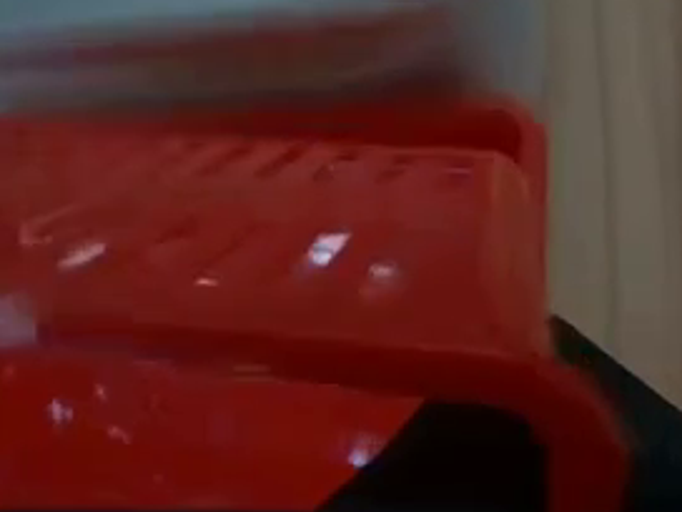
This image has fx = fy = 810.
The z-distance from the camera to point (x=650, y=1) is 10.4in.
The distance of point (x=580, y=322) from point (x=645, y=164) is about 2.2in.
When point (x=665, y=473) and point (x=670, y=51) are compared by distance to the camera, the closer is point (x=665, y=473).
